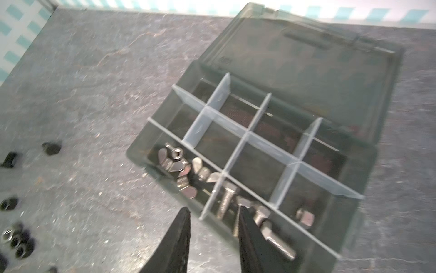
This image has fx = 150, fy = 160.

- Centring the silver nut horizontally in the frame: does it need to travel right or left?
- left
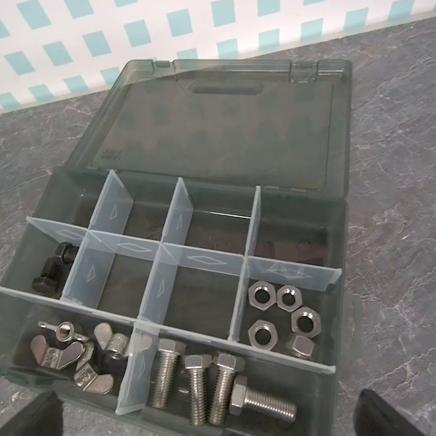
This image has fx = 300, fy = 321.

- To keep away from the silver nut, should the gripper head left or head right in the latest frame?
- left
